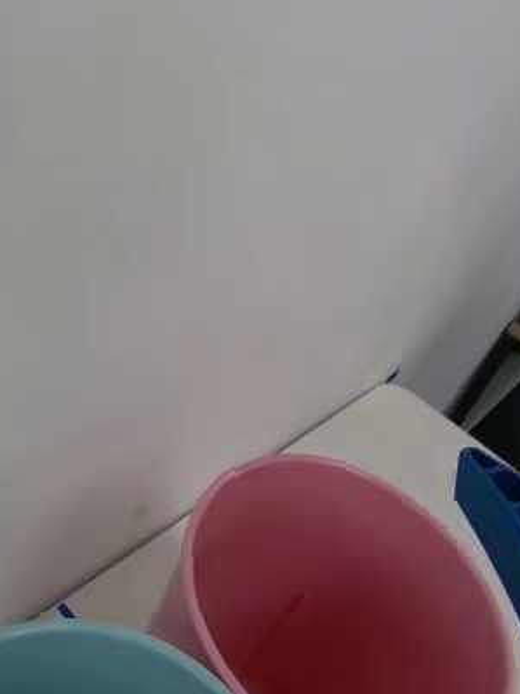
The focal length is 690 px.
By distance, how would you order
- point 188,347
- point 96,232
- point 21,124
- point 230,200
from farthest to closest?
point 188,347, point 230,200, point 96,232, point 21,124

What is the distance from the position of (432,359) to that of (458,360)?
0.198 meters

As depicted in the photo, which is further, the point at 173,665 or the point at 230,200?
the point at 230,200

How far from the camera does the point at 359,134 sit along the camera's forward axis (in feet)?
1.496

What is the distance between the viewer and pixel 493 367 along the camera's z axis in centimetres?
148.5

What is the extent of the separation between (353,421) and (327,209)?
1.278ft

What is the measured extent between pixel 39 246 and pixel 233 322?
0.204 meters

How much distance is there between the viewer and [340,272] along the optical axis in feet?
1.878

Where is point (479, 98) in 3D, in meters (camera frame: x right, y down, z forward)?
(0.182, -0.208, 0.566)

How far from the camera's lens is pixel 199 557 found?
0.379m

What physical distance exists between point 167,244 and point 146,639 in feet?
0.634

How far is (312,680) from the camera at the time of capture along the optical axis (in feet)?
1.548

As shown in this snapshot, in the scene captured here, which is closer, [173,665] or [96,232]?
[173,665]

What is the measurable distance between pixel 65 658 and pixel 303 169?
0.984 feet

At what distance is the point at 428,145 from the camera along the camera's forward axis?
1.805ft

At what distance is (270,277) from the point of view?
482 millimetres

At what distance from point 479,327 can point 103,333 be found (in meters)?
0.916

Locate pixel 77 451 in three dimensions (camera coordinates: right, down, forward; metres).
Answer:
(-0.115, 0.065, 0.430)

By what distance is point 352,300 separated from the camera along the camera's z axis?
630 millimetres

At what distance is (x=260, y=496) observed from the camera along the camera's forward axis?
0.400 meters

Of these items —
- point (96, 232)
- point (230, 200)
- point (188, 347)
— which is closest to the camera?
point (96, 232)

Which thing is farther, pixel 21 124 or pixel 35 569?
pixel 35 569

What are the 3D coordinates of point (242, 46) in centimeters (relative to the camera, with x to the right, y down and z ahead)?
(-0.8, -14.5, 31.8)
